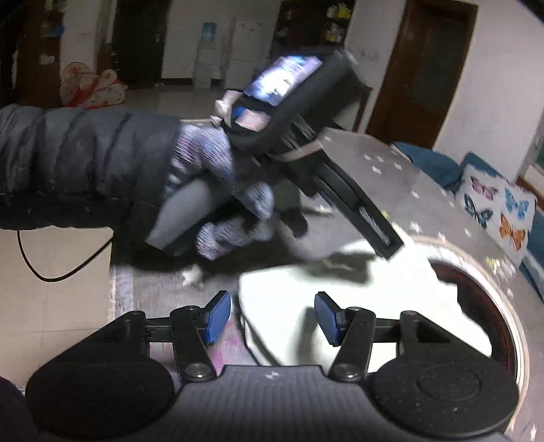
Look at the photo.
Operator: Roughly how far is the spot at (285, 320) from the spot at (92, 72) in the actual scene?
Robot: Taking depth into account, the spot at (285, 320) and the spot at (92, 72) are 158.3 inches apart.
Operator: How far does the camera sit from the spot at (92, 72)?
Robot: Measured from the camera, the spot at (92, 72) is 90.2 inches away.
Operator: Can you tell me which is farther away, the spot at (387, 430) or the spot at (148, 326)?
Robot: Between the spot at (387, 430) and the spot at (148, 326), the object deeper in the scene is the spot at (148, 326).
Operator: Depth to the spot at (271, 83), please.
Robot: From the lens, the spot at (271, 83) is about 5.7 inches away.
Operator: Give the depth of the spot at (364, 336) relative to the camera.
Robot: Judging by eye, the spot at (364, 336) is 2.9 inches from the camera.
